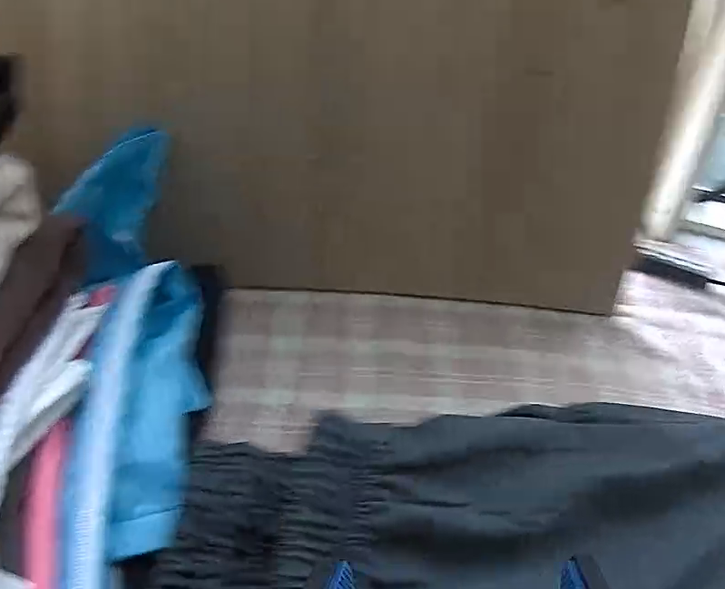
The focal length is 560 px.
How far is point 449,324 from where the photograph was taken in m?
0.366

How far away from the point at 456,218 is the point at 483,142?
52 mm

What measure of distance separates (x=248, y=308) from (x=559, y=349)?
21.1cm

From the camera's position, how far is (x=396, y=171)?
0.321 metres

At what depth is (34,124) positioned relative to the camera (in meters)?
0.314

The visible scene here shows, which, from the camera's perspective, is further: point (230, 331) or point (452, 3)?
point (230, 331)

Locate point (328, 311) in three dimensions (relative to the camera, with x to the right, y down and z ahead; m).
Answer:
(-0.023, 0.011, 0.376)

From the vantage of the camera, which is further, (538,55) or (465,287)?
(465,287)

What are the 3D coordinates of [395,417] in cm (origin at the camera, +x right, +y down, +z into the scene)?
(1.8, 7.0, 31.4)

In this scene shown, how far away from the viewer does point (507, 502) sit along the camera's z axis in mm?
245

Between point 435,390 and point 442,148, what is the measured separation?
143 mm

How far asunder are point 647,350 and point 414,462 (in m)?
0.208

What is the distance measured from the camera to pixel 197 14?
0.278m

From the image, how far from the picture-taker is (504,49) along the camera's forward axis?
0.276m

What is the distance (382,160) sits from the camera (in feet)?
1.045

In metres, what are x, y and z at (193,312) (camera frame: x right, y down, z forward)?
(-0.096, 0.007, 0.309)

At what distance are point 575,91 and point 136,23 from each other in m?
0.251

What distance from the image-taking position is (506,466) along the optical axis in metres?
0.260

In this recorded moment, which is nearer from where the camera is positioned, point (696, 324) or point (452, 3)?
point (452, 3)

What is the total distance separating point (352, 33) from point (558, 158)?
0.136m

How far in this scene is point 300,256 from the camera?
36.7cm
